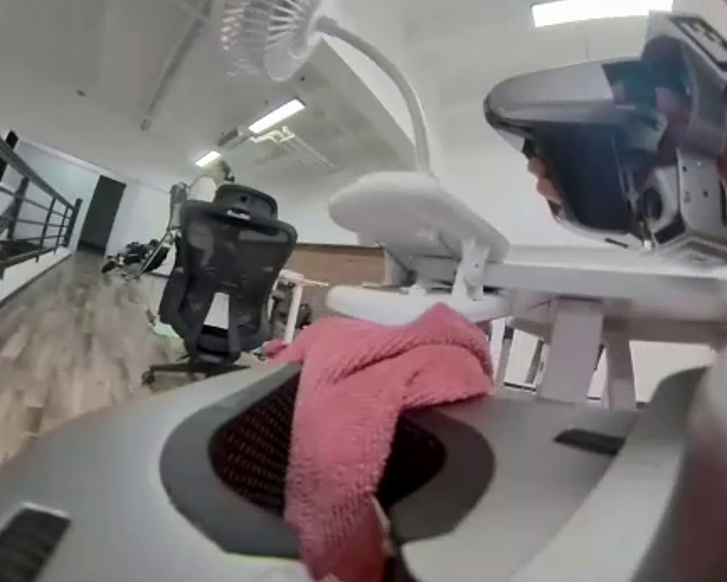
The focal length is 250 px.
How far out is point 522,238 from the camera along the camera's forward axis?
8.059 ft

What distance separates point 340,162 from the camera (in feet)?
12.975

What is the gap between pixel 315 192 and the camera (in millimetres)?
4183

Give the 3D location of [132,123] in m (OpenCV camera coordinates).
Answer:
(-4.703, -3.277, 3.066)

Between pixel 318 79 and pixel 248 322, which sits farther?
pixel 318 79

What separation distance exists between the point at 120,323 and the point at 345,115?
11.490 feet

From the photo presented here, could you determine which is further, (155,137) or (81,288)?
(155,137)

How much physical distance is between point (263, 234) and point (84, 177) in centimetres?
518.5

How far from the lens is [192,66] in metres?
2.178

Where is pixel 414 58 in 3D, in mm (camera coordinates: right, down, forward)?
(568, -2044, 1697)

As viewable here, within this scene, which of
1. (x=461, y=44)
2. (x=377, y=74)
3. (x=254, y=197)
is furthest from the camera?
(x=461, y=44)

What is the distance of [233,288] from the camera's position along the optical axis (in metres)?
0.967

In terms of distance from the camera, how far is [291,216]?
14.490 ft

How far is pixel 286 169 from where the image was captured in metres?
4.702

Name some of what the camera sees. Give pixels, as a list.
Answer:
- cloth (372,399)

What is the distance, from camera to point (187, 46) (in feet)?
5.894

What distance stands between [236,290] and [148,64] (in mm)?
4558

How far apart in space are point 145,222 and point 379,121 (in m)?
4.808
